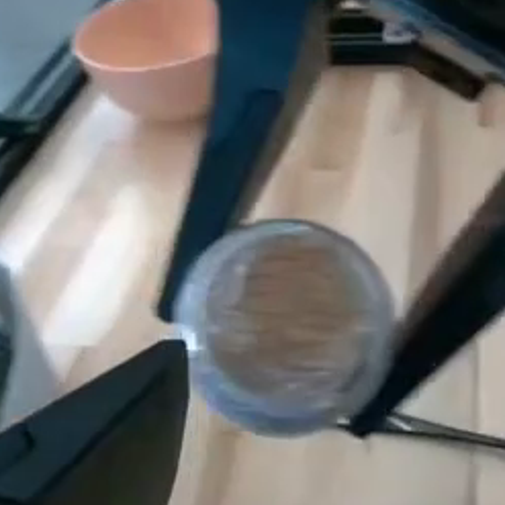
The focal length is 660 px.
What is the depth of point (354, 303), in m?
0.118
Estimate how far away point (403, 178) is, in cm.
47.8
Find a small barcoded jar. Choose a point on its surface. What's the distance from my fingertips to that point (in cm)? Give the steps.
Where the fingertips would meet: at (371, 365), depth ~ 11.0 cm
Small barcoded jar: at (285, 297), depth ~ 11.6 cm
Forward = object depth - fingertip depth = 11.6 - 11.0 = 0.6 cm
Right of the fingertips ~ -1.5 cm
Down from the fingertips ~ -1.1 cm
Straight-line distance = sqrt(forward**2 + right**2 + down**2) = sqrt(0.6**2 + (-1.5)**2 + (-1.1)**2) = 2.0 cm
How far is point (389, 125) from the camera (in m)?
0.527
